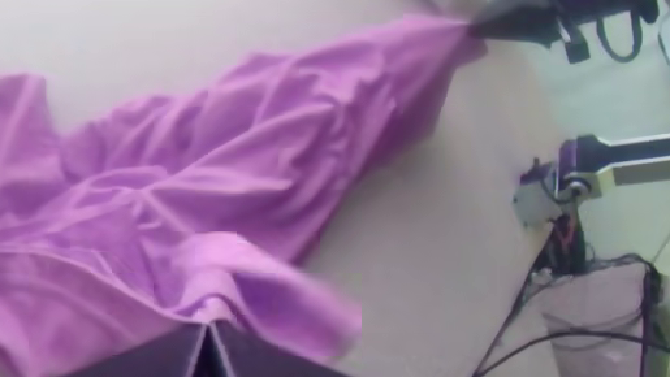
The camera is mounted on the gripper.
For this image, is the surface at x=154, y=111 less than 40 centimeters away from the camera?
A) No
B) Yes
B)
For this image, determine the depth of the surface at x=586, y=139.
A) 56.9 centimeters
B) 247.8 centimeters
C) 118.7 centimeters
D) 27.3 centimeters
A)
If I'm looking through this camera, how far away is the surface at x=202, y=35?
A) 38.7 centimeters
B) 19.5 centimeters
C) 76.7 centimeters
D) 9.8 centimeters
A)
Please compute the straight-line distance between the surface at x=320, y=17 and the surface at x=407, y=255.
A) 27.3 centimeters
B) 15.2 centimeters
A)
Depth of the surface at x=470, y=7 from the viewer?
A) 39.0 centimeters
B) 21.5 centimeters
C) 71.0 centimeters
C)
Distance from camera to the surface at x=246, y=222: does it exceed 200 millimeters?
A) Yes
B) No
A)
